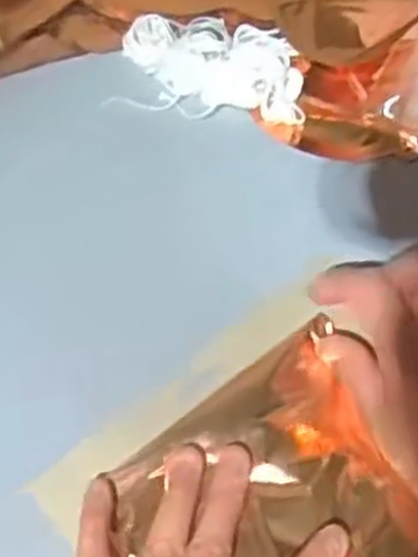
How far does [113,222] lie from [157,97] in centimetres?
8.3

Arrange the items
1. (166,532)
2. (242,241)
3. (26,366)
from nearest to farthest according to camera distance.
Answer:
(166,532) → (26,366) → (242,241)

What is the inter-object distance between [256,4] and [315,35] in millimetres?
40

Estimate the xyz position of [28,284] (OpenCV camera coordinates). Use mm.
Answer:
(-96, 3, 445)

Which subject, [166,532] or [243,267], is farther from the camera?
[243,267]

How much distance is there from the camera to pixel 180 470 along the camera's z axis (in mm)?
373

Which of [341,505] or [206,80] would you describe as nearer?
[341,505]

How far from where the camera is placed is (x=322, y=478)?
0.38 m

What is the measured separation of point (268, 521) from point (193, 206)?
185 millimetres

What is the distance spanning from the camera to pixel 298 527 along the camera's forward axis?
0.37 metres

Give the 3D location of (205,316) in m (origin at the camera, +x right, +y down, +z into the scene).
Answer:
(-0.002, 0.021, 0.450)

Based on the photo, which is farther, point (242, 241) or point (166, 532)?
point (242, 241)

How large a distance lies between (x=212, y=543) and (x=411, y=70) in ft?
0.97

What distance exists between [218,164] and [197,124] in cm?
2.8

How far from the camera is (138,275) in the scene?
0.46 metres

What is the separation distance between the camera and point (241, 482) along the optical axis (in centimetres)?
37.4

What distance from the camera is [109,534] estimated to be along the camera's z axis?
366 millimetres

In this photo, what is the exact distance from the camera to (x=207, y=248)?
1.531 feet

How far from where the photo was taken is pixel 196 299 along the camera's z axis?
45.4 centimetres

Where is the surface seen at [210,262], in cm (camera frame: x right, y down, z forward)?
(0.1, -0.9, 46.3)

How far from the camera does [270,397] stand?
15.93 inches

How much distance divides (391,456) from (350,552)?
0.05 metres

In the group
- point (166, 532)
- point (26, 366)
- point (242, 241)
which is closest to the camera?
point (166, 532)
